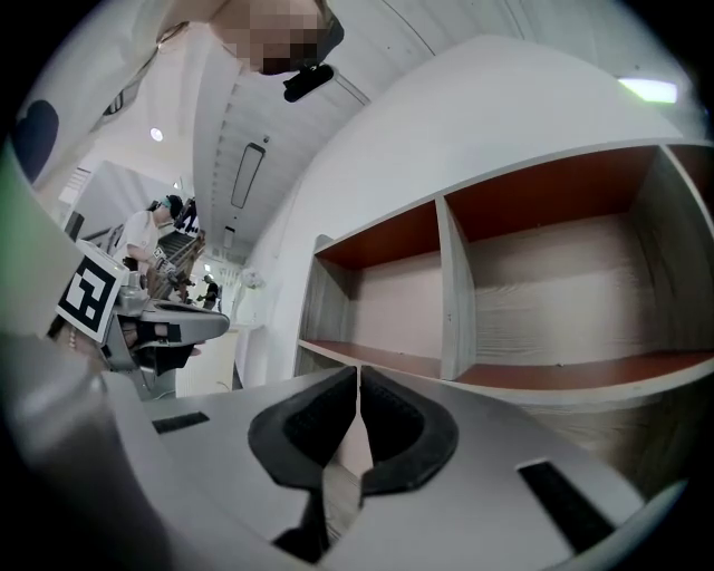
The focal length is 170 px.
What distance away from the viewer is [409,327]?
29.7cm

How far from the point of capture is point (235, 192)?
1.56 meters

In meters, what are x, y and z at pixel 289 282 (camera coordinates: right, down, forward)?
(-0.348, 0.000, 0.826)

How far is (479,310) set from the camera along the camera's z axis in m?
0.21

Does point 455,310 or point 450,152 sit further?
point 450,152

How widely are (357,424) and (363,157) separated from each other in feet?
3.05

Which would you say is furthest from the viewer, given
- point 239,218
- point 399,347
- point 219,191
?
point 239,218

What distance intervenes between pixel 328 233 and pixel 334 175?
430 millimetres

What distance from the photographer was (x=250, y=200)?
6.758 feet

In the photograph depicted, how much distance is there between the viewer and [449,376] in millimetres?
133

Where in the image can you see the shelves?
[524,300]

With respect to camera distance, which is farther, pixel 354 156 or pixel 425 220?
pixel 354 156

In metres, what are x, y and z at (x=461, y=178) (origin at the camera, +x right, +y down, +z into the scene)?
(0.216, -0.216, 0.285)

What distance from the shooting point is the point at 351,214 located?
555mm

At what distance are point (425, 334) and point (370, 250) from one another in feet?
0.62

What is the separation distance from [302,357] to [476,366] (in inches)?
12.59

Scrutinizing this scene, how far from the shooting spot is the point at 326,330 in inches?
15.13

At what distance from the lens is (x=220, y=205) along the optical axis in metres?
2.10
